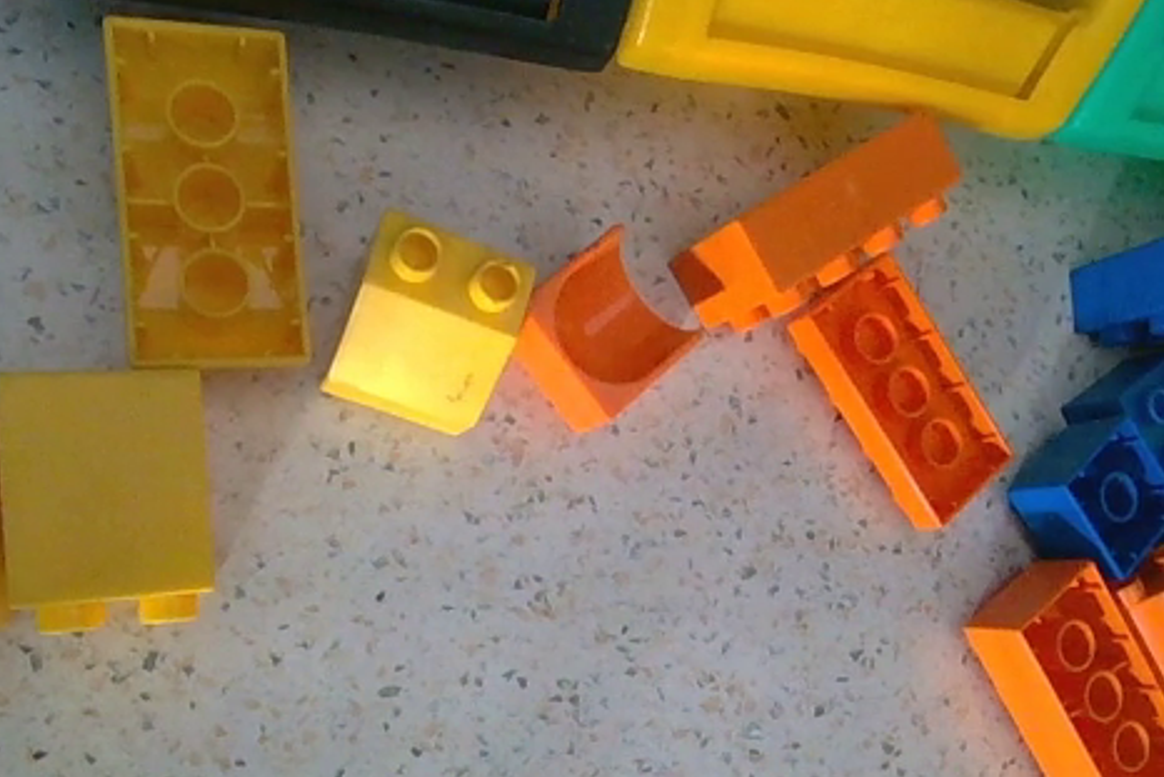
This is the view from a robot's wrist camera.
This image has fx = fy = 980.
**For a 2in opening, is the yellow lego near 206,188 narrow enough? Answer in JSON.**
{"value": true}

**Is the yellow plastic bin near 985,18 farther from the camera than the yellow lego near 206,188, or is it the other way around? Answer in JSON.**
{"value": "yellow plastic bin"}

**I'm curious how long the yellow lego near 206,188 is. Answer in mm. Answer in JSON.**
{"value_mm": 63}

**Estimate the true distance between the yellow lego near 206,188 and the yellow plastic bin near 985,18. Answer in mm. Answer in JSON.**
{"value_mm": 174}

